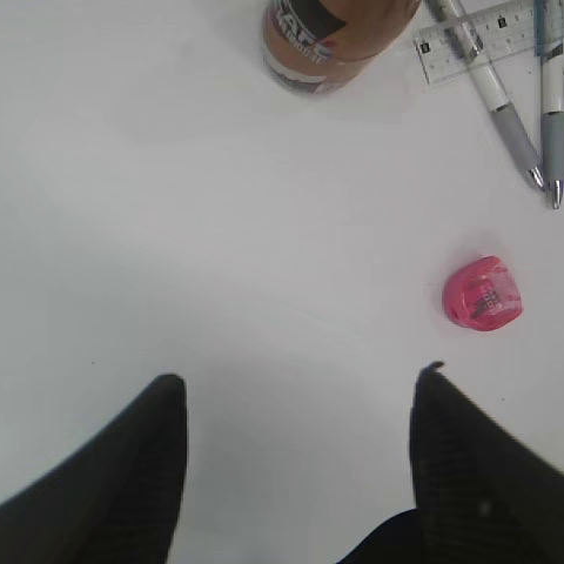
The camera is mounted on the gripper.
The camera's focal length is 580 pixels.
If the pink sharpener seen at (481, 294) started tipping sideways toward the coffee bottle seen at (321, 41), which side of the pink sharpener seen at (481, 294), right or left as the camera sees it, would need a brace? Left.
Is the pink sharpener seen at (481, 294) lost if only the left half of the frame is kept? Yes.
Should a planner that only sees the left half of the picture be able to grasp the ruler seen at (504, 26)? No.
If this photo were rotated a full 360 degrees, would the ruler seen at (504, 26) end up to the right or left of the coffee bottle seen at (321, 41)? Right.
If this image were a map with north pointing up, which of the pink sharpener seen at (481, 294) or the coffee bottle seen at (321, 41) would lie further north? The coffee bottle.
